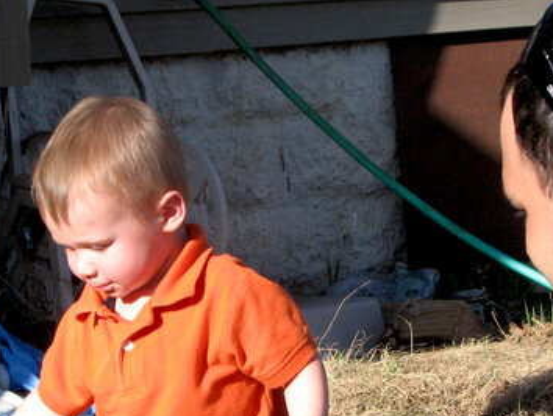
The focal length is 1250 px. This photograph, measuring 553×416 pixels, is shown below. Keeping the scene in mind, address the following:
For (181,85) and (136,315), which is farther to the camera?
(181,85)

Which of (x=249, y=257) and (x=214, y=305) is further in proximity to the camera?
(x=249, y=257)

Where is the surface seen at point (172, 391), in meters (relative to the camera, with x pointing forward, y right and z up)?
(2.39, -0.20, -0.35)

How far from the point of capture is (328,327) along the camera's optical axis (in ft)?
18.3

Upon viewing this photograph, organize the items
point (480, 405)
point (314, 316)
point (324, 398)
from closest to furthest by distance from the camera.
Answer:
point (324, 398) → point (480, 405) → point (314, 316)

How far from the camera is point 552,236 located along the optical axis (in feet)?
4.27

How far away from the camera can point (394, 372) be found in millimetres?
4924

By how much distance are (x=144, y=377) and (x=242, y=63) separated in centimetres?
394

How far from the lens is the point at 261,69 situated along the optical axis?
5.98m

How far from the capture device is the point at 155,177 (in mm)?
2409

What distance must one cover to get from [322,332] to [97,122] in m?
3.35

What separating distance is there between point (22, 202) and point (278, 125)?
5.33 feet

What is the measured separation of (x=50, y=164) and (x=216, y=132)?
12.4 ft

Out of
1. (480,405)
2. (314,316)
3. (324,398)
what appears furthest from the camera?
(314,316)

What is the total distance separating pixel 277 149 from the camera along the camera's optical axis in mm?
6335

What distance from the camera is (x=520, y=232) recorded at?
6790mm

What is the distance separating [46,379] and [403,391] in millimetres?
2293

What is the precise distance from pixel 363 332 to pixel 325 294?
571 mm

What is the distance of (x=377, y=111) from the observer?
6.57 m

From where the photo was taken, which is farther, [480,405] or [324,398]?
[480,405]

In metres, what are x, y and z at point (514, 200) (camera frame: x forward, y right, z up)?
(1.40, 0.27, 0.01)

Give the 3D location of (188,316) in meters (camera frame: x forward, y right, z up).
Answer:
(2.41, -0.17, -0.21)

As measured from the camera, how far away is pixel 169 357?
2397mm
